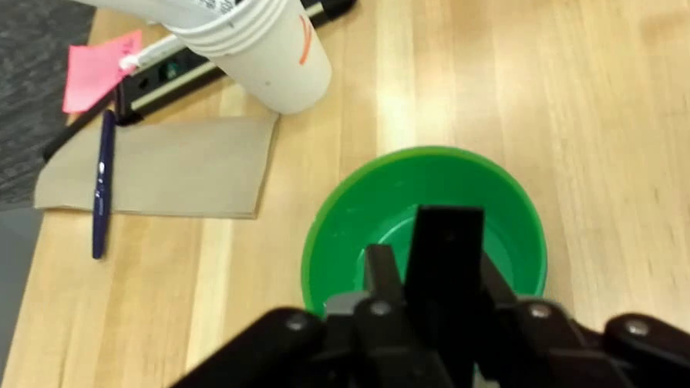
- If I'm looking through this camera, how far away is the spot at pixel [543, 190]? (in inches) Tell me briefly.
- The spot at pixel [543, 190] appears at a camera distance of 12.8 inches.
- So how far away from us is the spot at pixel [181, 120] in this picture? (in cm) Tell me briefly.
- The depth of the spot at pixel [181, 120] is 47.2 centimeters.
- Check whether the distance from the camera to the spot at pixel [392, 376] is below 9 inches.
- yes
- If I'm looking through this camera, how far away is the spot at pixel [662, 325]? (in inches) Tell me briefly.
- Measured from the camera, the spot at pixel [662, 325] is 4.8 inches away.
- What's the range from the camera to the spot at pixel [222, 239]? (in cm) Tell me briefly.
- The camera is separated from the spot at pixel [222, 239] by 40.5 centimeters.
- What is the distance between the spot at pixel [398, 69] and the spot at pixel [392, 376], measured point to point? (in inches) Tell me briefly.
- Going straight from the spot at pixel [398, 69] to the spot at pixel [392, 376] covers 13.1 inches.
